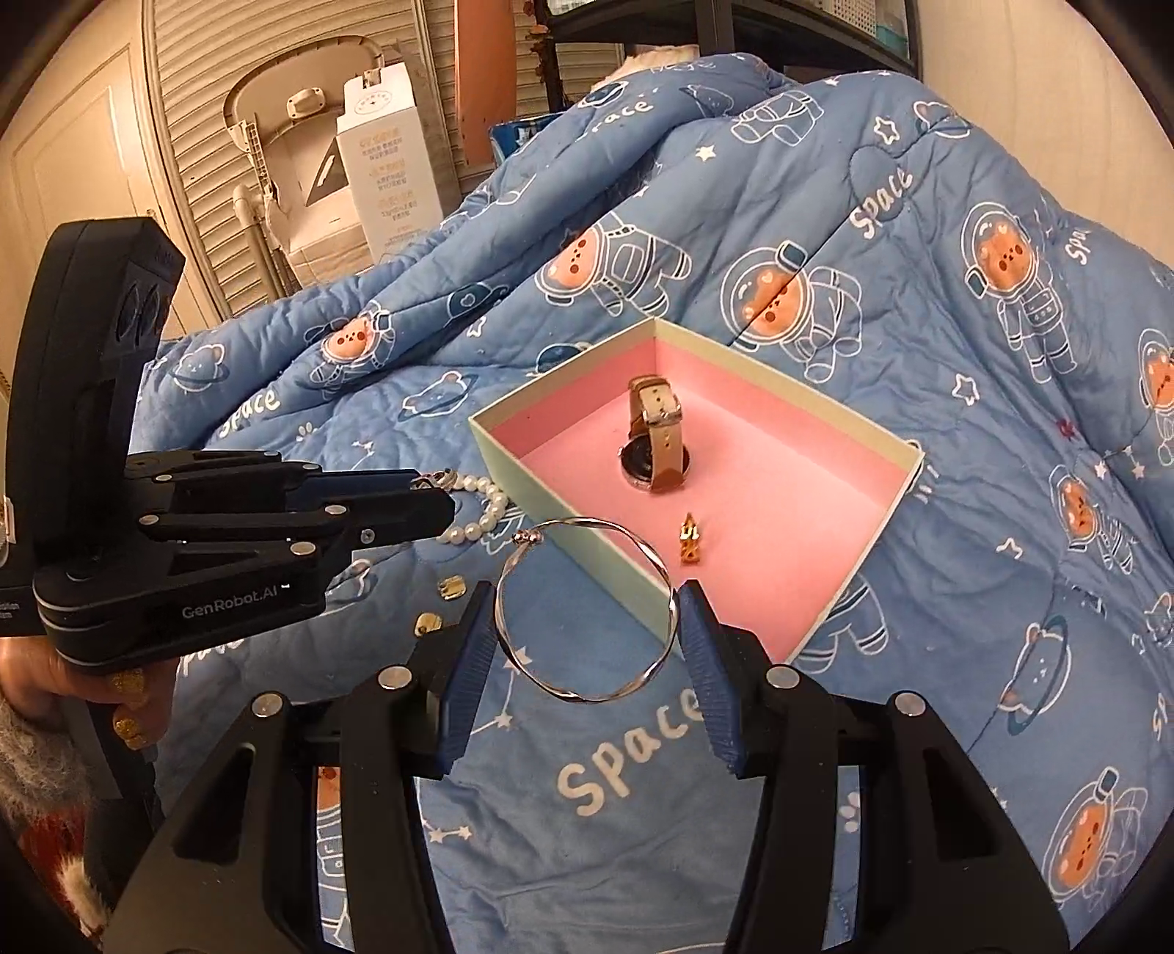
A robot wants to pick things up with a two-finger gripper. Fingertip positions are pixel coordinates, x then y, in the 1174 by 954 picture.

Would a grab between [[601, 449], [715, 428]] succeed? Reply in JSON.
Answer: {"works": true}

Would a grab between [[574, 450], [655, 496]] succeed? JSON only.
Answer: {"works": false, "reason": "misses"}

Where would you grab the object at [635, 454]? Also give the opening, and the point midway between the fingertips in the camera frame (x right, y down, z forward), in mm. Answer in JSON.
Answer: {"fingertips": [[610, 467], [690, 408]], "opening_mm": 65, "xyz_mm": [36, -20, 244]}

